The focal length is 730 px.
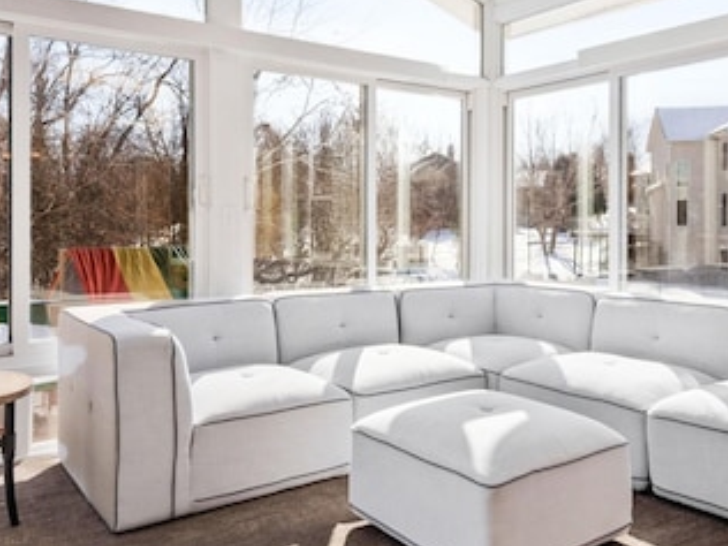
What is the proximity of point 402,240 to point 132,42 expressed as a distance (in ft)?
6.98

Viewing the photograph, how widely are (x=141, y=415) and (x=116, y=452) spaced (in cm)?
15

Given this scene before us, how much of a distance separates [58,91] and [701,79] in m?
3.42

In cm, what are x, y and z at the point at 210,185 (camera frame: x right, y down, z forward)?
(-84, -49, 402)

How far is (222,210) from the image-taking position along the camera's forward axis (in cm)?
407

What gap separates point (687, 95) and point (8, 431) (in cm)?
378

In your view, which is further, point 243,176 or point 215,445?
point 243,176

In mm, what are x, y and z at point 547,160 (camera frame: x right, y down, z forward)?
(1271, -786, 4991)

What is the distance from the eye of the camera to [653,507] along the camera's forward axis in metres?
2.92

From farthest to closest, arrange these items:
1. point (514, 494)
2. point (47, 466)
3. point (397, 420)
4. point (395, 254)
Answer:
point (395, 254) > point (47, 466) > point (397, 420) > point (514, 494)

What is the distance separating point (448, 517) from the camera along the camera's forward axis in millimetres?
2334

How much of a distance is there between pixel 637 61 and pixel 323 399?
8.98ft

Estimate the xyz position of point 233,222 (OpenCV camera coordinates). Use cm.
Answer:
(-73, -29, 411)

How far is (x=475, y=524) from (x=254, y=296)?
2139mm

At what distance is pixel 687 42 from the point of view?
3.88 m

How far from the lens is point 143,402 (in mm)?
2731

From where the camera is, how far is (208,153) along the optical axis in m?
4.01

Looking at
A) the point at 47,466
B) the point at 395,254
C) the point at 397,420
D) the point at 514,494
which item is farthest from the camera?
the point at 395,254

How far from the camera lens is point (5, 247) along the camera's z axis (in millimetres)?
3528

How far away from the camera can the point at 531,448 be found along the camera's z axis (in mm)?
2370

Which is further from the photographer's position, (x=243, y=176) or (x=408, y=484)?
(x=243, y=176)

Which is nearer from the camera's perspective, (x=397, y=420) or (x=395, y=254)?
(x=397, y=420)

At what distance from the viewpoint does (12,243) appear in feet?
11.5
